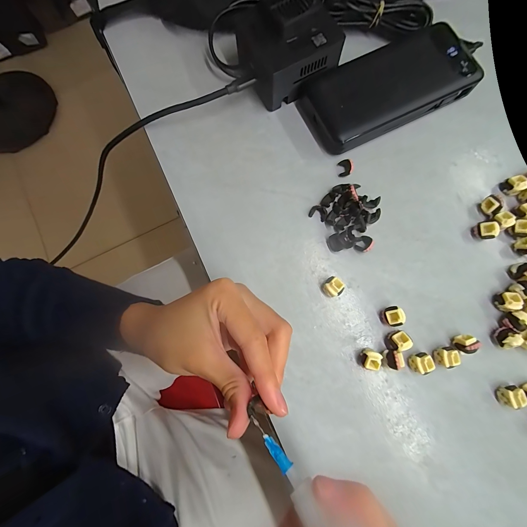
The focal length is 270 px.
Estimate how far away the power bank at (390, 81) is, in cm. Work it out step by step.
Endpoints: (307, 127), (470, 51)
True span ≈ 17.3 cm
Span in the image = √((470 - 307)² + (127 - 51)²) = 180 px
Distance from the camera = focal length × true span / span in the image = 270 × 17.3 / 180 = 25.9 cm
